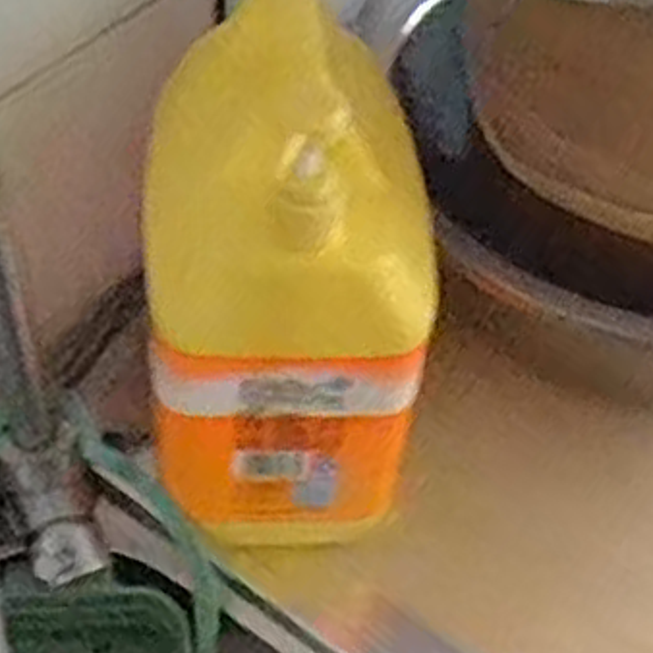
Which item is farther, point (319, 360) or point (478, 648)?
point (478, 648)

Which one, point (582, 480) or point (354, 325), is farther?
point (582, 480)

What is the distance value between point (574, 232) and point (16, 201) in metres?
0.324

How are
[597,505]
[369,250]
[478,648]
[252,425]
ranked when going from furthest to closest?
1. [597,505]
2. [478,648]
3. [252,425]
4. [369,250]

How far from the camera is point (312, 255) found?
48.8cm

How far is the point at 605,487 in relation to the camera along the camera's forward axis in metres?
0.707

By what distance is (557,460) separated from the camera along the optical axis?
0.714 metres

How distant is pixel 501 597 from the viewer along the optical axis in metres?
0.640

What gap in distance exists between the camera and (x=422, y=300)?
1.774 feet

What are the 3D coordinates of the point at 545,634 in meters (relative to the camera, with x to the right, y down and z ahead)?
(0.119, 0.167, 0.629)

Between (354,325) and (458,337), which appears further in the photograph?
(458,337)

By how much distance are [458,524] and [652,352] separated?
14.4 centimetres

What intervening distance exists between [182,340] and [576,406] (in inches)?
12.45

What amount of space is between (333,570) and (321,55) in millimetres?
284

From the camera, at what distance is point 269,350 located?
52.3 centimetres

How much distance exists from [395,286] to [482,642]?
222 millimetres

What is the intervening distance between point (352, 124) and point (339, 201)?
0.170ft

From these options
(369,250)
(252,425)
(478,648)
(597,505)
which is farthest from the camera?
(597,505)

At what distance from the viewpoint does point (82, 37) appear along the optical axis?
66.2cm

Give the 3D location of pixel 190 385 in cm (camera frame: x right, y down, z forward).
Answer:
(-6.3, 2.7, 53.6)

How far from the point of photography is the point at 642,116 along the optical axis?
592 millimetres

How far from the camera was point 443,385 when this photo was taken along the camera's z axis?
2.402 ft

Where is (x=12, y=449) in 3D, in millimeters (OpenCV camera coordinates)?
(-165, 64, 603)
